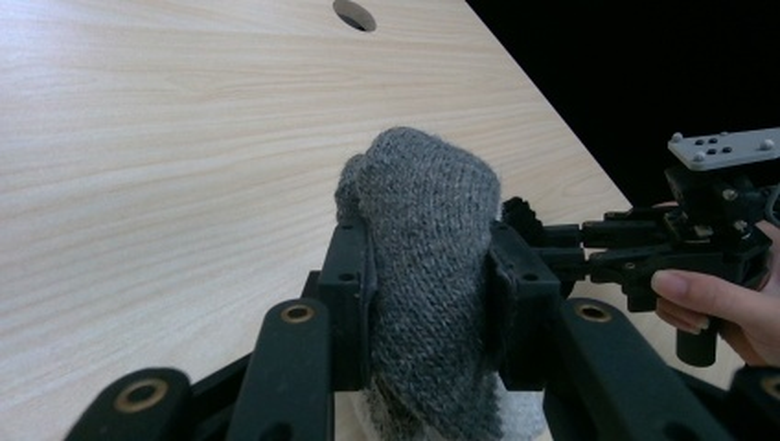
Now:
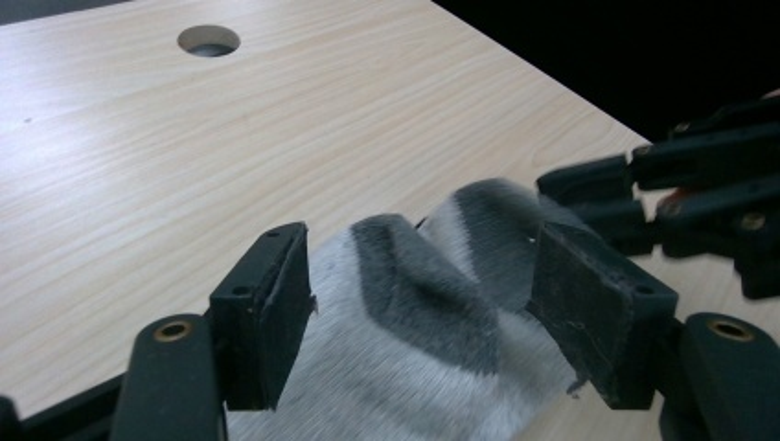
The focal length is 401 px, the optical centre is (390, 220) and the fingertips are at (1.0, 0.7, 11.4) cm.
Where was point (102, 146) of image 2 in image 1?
[288, 69]
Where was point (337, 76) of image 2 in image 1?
[443, 80]
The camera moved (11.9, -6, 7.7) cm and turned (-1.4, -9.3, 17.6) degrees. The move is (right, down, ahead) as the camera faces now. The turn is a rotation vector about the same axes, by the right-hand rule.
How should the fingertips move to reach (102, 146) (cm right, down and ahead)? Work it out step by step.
Same point in image 1: (288, 69)
Lens distortion: small
With the camera's turn undone = (288, 69) rotated by (1.4, 9.3, -17.6) degrees = (313, 91)
Parallax in x = 313 − 102 = 211 px
Pixels from centre = 313 − 390 = -77 px
Depth = (focal length × move right − pixels from centre × move ahead) / parallax = (401 × 11.9 − (-77) × 7.7) / 211 = (4771.9 − (-592.9)) / 211 = 5364.8 / 211 = 25.4 cm
Right of the camera ≈ -18.5 cm
Down from the camera ≈ -4.8 cm
From the fingertips = (right, down, depth) − fingertips = (-18.5, -4.8, 25.4) − (1.0, 0.7, 11.4) = (-19.5, -5.5, 14.0) cm
Is that point where the fingertips would close? no
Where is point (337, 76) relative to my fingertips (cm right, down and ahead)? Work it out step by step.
Same point in image 1: (443, 80)
Lens distortion: small
With the camera's turn undone = (443, 80) rotated by (1.4, 9.3, -17.6) degrees = (462, 45)
Parallax in x = 462 − 337 = 125 px
Pixels from centre = 462 − 390 = 72 px
Depth = (focal length × move right − pixels from centre × move ahead) / parallax = (401 × 11.9 − 72 × 7.7) / 125 = (4771.9 − 554.4) / 125 = 4217.5 / 125 = 33.7 cm
Right of the camera ≈ -4.5 cm
Down from the camera ≈ -12.3 cm
From the fingertips = (right, down, depth) − fingertips = (-4.5, -12.3, 33.7) − (1.0, 0.7, 11.4) = (-5.5, -13.0, 22.3) cm
Is that point where the fingertips would close? no
